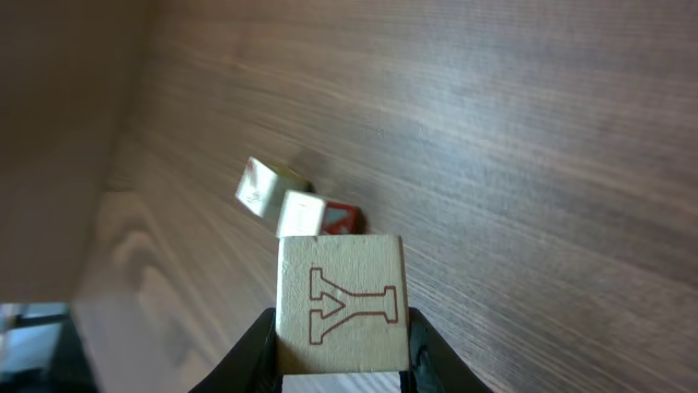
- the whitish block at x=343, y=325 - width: 3 centimeters
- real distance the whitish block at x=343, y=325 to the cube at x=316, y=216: 11 centimeters
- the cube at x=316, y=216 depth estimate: 19 centimeters
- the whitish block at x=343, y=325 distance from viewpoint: 8 centimeters
